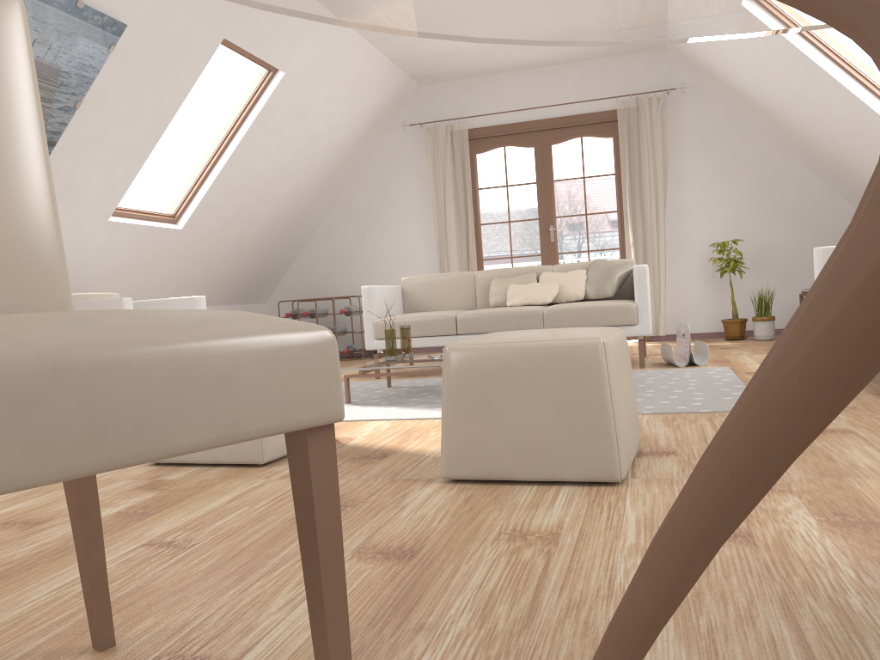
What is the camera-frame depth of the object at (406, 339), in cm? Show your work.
Edges: (404, 324), (407, 357)
Actual span across the view ≈ 18.9 cm
Span in pixels = √((407 − 404)² + (357 − 324)²) = 33 px
Focal length ≈ 760 px
Distance from the camera = focal length × actual span / span in pixels = 760 × 18.9 / 33 = 435.3 cm
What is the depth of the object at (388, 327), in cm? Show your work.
Edges: (386, 303), (394, 358)
Actual span across the view ≈ 31.2 cm
Span in pixels = √((394 − 386)² + (358 − 303)²) = 56 px
Distance from the camera = focal length × actual span / span in pixels = 760 × 31.2 / 56 = 423.4 cm
